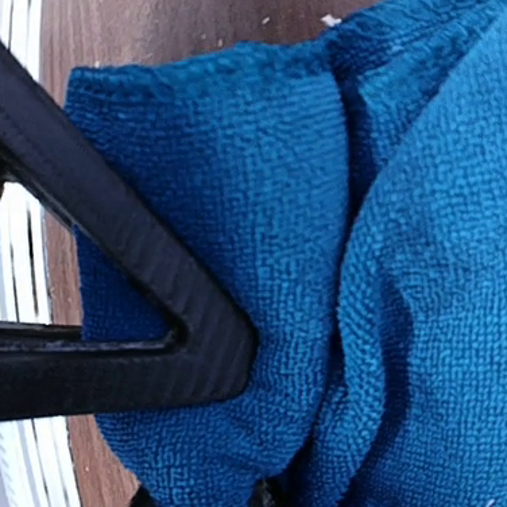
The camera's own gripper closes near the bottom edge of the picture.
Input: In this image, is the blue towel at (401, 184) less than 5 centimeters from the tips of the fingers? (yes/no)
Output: no
